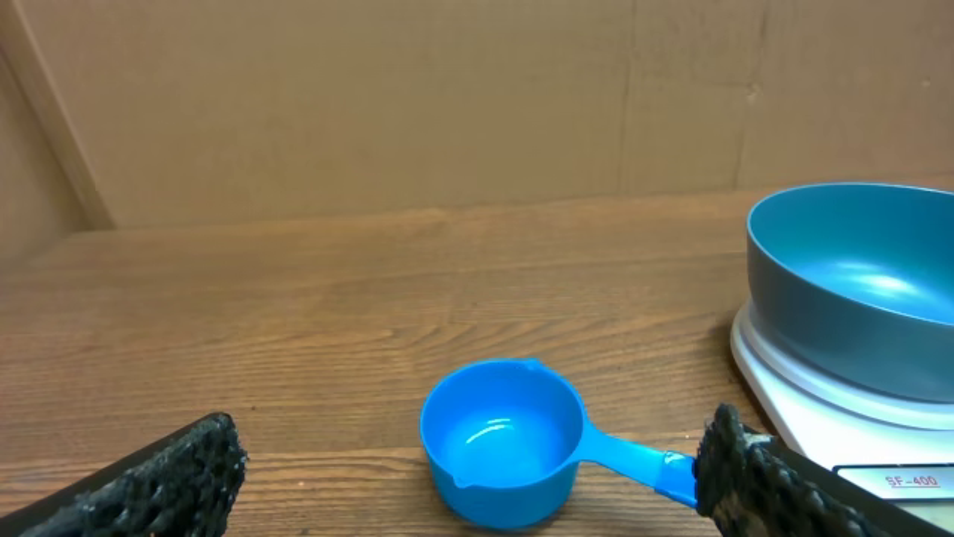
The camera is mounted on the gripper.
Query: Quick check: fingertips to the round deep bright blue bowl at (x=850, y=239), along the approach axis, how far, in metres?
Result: ~0.249 metres
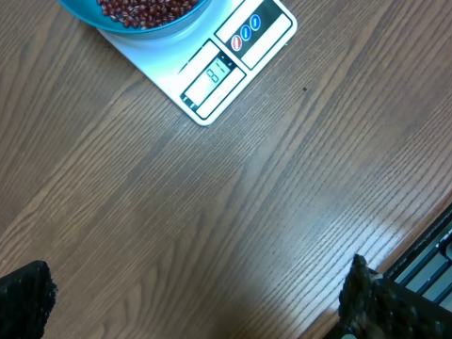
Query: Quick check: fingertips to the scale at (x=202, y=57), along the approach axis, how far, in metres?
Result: ~0.275 metres
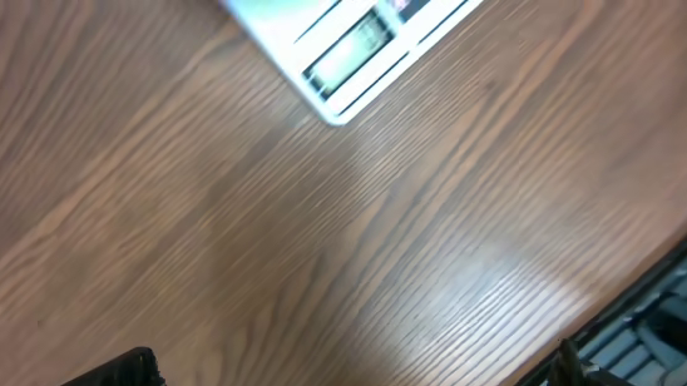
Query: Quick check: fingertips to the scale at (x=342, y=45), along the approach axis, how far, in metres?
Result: ~0.227 metres
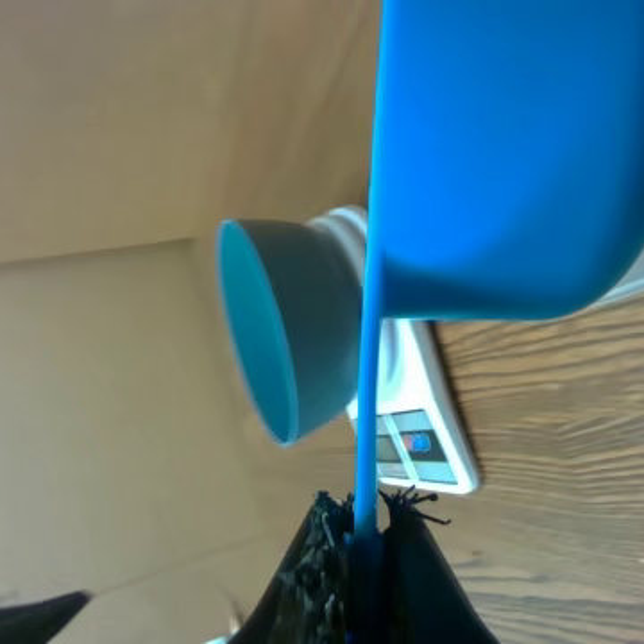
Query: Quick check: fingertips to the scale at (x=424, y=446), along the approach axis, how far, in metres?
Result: ~0.264 metres
